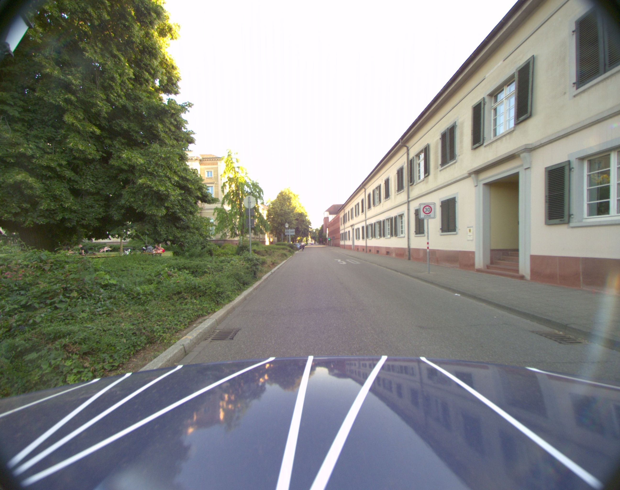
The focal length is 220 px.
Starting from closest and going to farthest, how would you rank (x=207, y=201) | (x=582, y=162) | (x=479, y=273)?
(x=582, y=162)
(x=479, y=273)
(x=207, y=201)

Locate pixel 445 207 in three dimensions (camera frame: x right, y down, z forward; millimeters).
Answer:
(6702, -1982, 10869)

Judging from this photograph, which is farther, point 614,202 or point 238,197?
point 238,197

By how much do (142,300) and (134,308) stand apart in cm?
23

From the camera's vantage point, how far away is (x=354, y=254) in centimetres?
2579

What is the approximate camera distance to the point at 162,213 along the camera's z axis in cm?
786

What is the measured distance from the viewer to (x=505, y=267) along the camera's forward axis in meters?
8.09

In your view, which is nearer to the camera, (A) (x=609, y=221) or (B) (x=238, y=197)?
(A) (x=609, y=221)

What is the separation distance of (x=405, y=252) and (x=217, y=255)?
41.3ft

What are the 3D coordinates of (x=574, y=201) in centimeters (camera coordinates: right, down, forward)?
(671, -117, 555)

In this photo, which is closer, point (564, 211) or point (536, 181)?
point (564, 211)

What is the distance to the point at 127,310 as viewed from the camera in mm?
4189

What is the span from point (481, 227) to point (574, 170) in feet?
10.7

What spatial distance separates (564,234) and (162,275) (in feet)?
35.7

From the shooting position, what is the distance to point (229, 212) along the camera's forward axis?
4039cm

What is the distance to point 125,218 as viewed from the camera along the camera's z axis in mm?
9513

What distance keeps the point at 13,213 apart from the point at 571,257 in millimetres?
15003

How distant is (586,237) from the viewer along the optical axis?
5.30 meters

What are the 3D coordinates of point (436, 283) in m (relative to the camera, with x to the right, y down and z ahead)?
(4.55, 1.32, 7.90)

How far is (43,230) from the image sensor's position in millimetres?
7882

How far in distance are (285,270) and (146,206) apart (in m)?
7.55

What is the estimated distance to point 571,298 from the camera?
5309mm

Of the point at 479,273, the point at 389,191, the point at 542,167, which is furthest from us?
the point at 389,191
